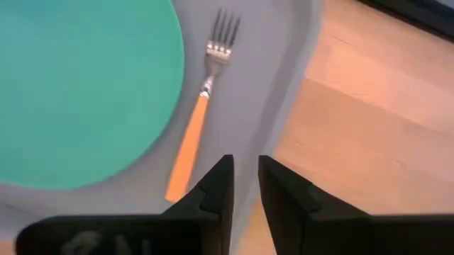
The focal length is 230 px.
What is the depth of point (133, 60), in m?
0.230
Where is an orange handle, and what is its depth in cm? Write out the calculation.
Location: (180, 176)
Edge pixels: (173, 201), (203, 96)
Span in pixels = sqrt((203 - 173)^2 + (201 - 96)^2) = 109 px
Real span: about 11.1 cm
Depth = focal length * real span / span in pixels = 230 * 11.1 / 109 = 23.4 cm
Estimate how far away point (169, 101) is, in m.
0.225
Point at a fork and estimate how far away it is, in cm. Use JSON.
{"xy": [218, 52], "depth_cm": 24.2}
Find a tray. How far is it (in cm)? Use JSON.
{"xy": [257, 85], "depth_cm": 24.6}
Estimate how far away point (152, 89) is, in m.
0.229
